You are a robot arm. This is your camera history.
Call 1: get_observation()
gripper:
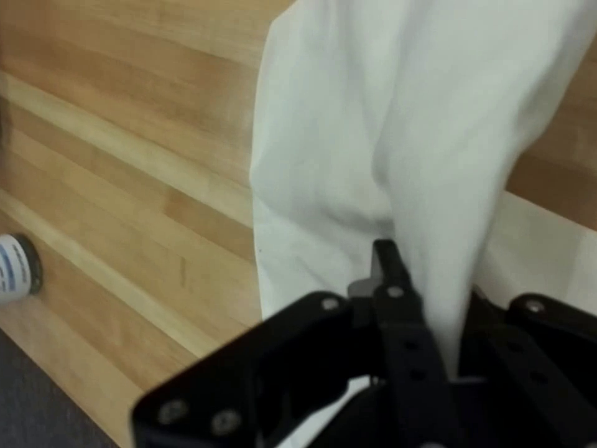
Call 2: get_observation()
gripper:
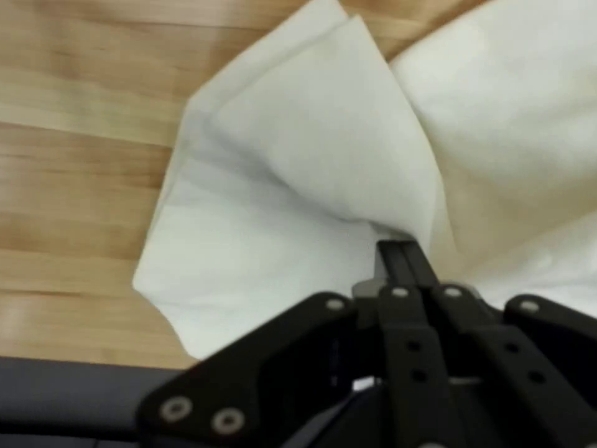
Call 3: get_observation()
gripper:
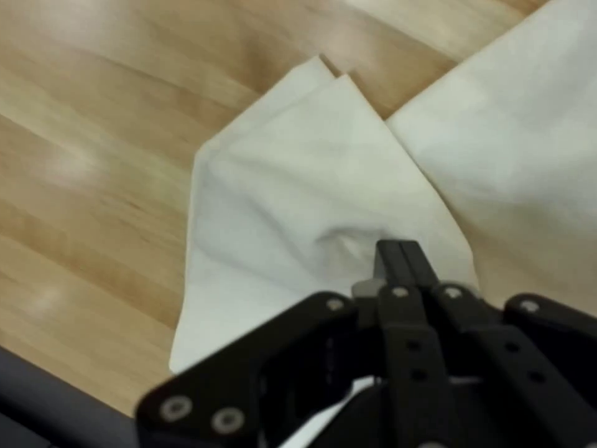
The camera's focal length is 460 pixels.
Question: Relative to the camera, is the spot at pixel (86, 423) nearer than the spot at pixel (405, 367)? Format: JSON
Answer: {"result": false}

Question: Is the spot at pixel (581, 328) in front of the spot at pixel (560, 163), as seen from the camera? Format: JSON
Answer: {"result": true}

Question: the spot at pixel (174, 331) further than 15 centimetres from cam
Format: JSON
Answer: {"result": true}

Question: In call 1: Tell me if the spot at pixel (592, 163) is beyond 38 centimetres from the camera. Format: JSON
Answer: {"result": false}

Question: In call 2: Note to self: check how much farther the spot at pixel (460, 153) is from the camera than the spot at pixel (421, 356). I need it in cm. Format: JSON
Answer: {"result_cm": 11.6}

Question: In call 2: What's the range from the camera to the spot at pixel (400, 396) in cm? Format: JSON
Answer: {"result_cm": 7.8}

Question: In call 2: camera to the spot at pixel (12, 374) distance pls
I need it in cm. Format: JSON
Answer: {"result_cm": 169.9}

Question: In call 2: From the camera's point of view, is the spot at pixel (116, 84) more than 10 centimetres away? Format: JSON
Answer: {"result": true}

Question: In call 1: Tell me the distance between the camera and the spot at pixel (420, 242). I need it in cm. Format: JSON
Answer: {"result_cm": 14.0}

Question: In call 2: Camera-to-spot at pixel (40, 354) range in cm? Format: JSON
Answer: {"result_cm": 31.7}

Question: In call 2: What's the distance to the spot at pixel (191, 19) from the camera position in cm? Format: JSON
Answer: {"result_cm": 20.0}

